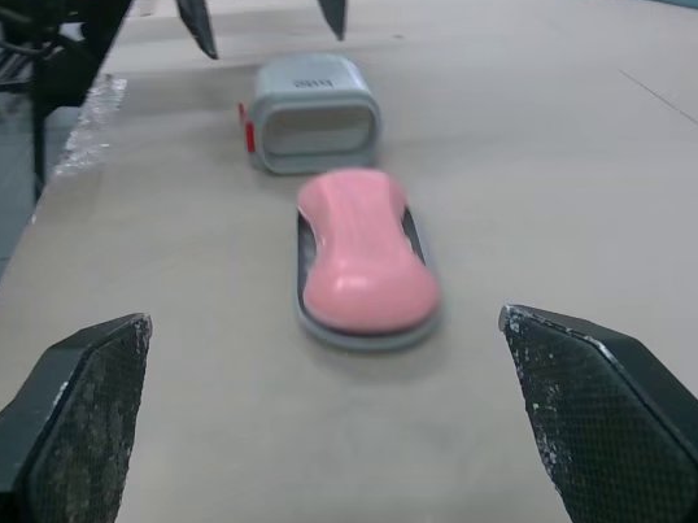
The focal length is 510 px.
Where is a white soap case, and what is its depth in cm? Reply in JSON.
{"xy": [313, 117], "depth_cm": 26.1}
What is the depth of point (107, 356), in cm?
7.9
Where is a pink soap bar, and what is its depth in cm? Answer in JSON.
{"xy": [370, 283], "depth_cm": 18.1}
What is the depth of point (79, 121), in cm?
34.1
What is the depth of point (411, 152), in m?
0.29
